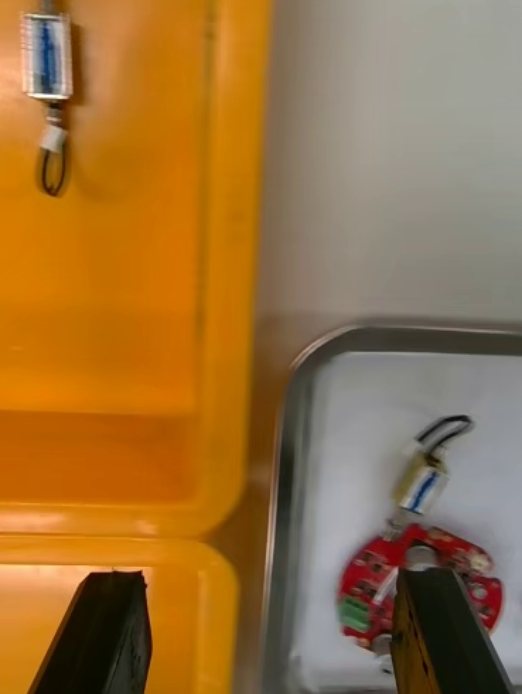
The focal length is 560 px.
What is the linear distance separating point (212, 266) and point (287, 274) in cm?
7.8

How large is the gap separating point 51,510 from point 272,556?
0.117m

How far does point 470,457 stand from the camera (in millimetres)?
294

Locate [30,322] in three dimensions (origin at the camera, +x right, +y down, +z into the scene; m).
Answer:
(-0.107, -0.011, 0.260)

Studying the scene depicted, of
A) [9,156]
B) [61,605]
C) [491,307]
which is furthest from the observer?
[61,605]

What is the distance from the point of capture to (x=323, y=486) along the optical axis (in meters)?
0.296

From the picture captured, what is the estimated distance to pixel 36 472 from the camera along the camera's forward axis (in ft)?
0.773

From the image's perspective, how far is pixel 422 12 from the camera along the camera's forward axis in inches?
8.77

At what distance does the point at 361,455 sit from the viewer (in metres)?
0.291

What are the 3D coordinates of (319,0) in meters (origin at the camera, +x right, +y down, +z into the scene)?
(0.024, -0.142, 0.220)

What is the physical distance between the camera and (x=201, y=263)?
0.254 m

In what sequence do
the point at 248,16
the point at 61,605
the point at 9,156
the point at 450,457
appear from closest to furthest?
the point at 248,16 → the point at 9,156 → the point at 450,457 → the point at 61,605

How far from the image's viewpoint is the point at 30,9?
0.215 meters

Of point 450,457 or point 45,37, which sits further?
point 450,457

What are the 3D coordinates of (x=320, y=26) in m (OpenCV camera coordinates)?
(0.025, -0.133, 0.223)

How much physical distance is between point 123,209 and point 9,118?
0.192ft

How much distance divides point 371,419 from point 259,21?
0.622 ft

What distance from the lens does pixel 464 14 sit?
224mm

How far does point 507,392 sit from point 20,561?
0.238 meters

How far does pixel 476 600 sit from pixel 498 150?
0.238 metres

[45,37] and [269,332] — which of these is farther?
[269,332]

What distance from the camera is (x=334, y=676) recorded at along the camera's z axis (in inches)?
13.51
